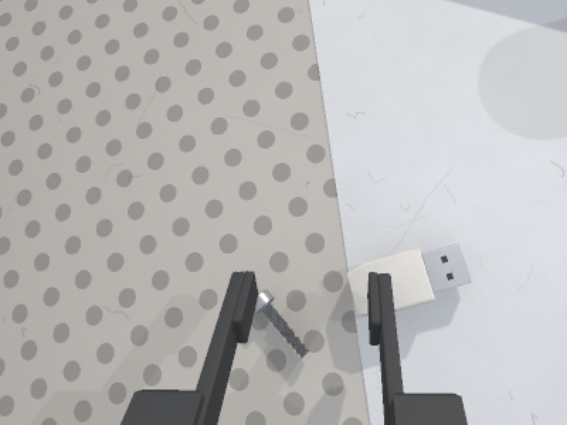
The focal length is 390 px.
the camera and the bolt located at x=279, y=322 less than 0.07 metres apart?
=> nope
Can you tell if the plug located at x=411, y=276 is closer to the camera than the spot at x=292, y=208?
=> yep
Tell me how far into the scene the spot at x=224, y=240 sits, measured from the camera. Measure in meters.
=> That's 0.147 metres.
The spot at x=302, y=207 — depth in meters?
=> Maybe 0.139 metres.
